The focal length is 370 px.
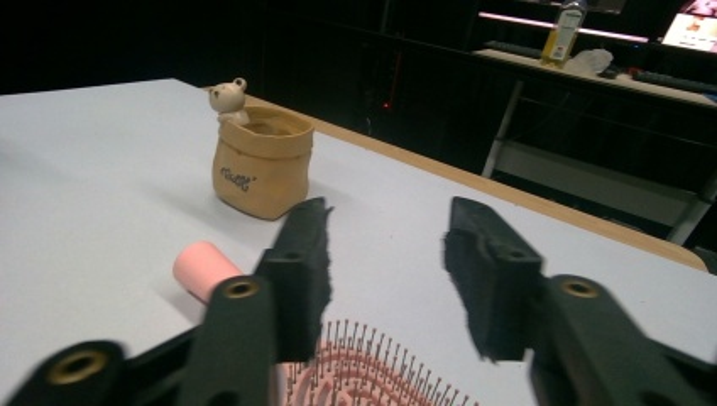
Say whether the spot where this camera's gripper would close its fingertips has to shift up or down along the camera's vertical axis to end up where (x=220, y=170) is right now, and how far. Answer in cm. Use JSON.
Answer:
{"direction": "up", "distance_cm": 3.4}

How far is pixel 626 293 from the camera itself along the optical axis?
301mm

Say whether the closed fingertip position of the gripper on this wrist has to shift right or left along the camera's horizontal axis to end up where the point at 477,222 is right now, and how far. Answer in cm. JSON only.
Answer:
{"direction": "right", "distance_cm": 1.9}

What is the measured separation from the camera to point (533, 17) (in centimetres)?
141.0

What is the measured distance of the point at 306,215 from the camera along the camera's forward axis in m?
0.096

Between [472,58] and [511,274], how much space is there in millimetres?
1164

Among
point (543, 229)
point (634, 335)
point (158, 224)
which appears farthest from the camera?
point (543, 229)

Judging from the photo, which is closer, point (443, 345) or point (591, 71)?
point (443, 345)

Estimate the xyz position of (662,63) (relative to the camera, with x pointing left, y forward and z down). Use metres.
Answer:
(-1.057, 1.269, -0.484)

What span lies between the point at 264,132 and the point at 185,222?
102 millimetres

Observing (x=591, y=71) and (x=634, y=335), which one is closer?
(x=634, y=335)

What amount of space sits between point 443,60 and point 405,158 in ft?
2.363

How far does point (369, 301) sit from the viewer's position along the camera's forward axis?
24.9 centimetres

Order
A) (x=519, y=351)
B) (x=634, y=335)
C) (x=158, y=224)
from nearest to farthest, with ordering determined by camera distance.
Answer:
(x=634, y=335) → (x=519, y=351) → (x=158, y=224)

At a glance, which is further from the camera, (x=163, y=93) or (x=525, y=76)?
(x=525, y=76)

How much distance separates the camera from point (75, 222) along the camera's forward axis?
0.898ft

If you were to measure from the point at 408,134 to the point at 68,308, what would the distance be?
5.946 feet

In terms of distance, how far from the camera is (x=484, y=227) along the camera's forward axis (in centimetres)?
8.2

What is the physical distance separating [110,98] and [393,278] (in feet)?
1.588

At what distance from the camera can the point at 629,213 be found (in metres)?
1.523

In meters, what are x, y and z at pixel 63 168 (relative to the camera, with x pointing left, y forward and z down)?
(0.271, 0.335, -0.032)

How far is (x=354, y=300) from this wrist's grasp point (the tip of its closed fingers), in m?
0.150

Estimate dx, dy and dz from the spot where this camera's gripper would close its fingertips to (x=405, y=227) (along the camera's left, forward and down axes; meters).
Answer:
(-0.035, 0.226, 0.016)

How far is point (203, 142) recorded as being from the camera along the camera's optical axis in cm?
43.4

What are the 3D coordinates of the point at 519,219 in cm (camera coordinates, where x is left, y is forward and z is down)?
(-17.2, 39.0, 1.7)

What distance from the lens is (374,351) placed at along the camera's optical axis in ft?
0.707

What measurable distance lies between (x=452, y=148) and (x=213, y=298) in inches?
71.32
